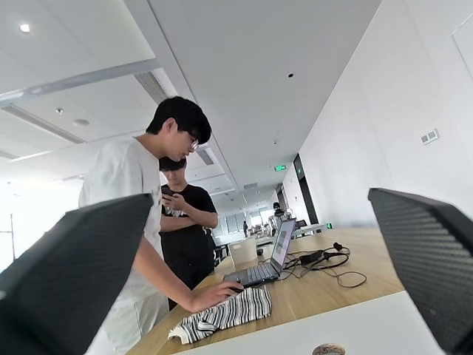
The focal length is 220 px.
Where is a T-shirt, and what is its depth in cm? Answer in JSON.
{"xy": [126, 169], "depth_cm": 70.1}
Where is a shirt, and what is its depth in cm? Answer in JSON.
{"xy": [250, 305], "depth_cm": 59.5}
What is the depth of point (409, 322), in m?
0.368
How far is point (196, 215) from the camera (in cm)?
112.7
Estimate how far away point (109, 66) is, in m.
1.711
